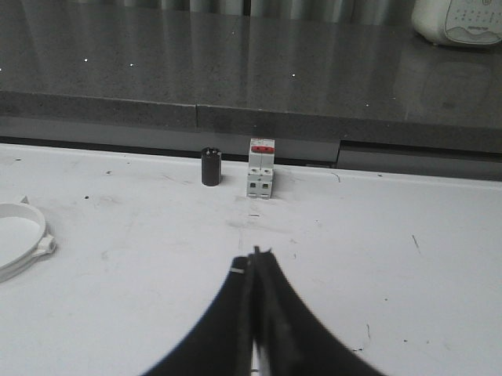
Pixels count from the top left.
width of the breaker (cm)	3.3
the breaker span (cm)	8.3
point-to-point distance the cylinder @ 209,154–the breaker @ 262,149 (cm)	7.6
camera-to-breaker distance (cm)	53.1
